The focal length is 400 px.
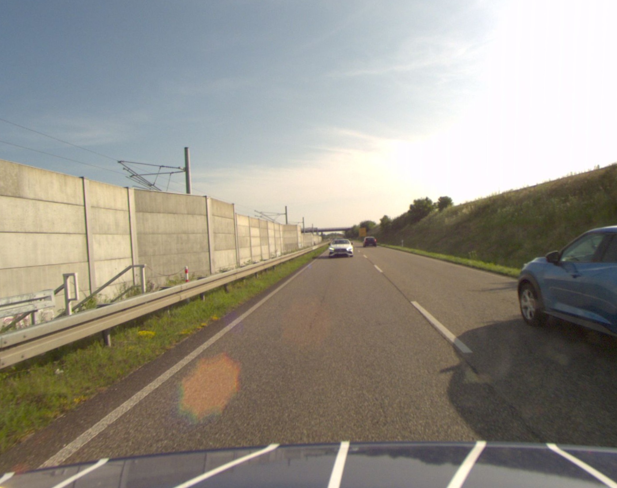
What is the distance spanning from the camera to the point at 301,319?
8446 millimetres

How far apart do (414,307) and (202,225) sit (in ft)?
50.9

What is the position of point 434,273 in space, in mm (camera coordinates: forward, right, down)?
(16387, 5365, 1251)

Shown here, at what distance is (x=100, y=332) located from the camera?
18.4ft

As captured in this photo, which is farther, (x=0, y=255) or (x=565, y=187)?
(x=565, y=187)

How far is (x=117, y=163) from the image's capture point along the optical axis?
25.1 m

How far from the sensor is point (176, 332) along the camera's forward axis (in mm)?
7447

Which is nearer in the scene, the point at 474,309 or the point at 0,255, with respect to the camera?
the point at 474,309

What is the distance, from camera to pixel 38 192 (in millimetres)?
13165

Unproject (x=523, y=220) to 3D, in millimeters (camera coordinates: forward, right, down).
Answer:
(23802, 13534, -1464)

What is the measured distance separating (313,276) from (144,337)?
34.0ft

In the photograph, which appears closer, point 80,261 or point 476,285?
point 476,285

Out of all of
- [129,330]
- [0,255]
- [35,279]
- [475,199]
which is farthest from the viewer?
[475,199]

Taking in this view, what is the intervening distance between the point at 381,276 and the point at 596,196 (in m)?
12.5

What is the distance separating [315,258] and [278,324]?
23328 mm

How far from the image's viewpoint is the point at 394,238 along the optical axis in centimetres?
7655

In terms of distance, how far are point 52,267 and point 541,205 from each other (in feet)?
81.2

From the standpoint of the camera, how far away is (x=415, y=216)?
6728 cm

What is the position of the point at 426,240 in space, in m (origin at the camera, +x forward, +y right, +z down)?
(46.32, 14.26, -0.41)

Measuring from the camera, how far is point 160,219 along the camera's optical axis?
1980 centimetres

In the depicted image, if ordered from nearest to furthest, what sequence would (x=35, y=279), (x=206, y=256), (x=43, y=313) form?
(x=43, y=313)
(x=35, y=279)
(x=206, y=256)

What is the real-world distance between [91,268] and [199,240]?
7127 mm

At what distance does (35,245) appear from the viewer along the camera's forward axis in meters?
12.9
